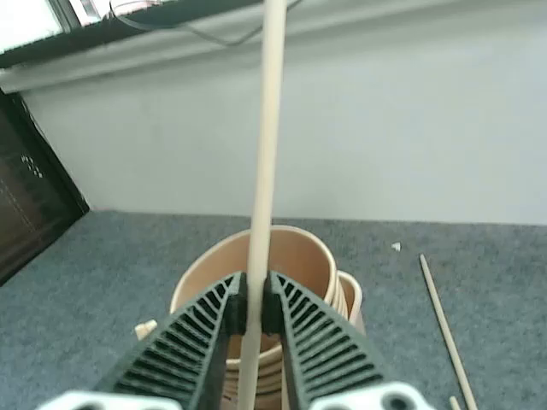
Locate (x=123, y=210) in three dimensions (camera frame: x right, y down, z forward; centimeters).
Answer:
(-28.7, 0.9, 69.5)

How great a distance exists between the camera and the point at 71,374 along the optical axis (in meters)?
0.415

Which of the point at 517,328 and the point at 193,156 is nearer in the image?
the point at 517,328

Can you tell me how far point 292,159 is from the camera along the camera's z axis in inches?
18.60

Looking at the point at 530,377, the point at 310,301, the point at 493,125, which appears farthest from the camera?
the point at 493,125

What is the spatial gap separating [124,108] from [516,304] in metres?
0.508

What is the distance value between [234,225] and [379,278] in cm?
24.4

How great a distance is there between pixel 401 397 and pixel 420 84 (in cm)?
34.5

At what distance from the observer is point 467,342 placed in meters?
0.318

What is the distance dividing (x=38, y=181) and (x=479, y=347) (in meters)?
0.659

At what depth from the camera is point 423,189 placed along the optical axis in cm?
42.9

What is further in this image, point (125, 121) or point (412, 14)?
point (125, 121)

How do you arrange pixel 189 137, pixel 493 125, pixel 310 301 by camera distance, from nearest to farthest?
pixel 310 301
pixel 493 125
pixel 189 137

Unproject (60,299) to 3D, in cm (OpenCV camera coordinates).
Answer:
(-31.0, 13.1, 53.8)

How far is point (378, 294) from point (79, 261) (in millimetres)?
471

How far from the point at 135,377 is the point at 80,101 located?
1.847 ft

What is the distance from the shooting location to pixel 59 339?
0.469 meters

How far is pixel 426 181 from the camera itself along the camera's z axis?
0.423 meters

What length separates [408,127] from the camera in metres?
0.393

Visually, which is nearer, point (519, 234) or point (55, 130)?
point (519, 234)

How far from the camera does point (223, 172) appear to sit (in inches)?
20.80

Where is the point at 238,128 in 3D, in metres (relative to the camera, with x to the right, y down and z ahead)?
(-0.055, -0.095, 0.474)

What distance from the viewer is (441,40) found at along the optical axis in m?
0.334
